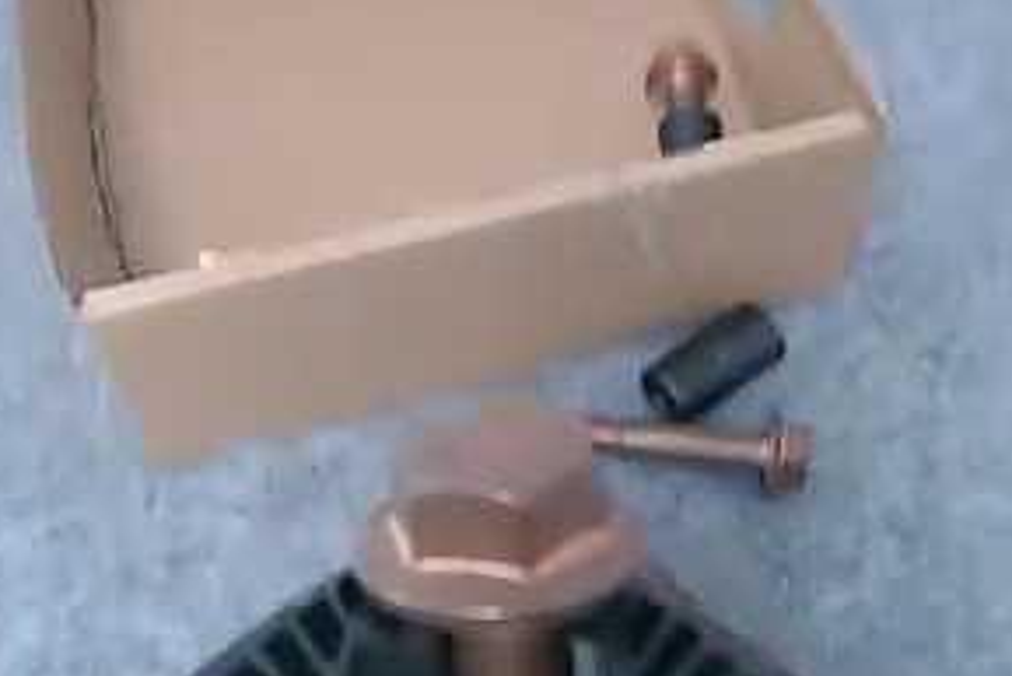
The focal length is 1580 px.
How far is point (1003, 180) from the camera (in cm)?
44.4
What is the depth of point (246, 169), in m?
0.447
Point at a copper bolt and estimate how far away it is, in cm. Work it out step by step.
Position in the image: (775, 450)
Endpoints: (627, 455), (809, 459)
Apparent size = sqrt((809 - 627)^2 + (459 - 455)^2) = 182 px
Actual size: about 4.5 cm
Depth = focal length * actual size / apparent size = 1580 * 4.5 / 182 = 39.1 cm
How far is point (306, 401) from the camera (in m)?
0.393
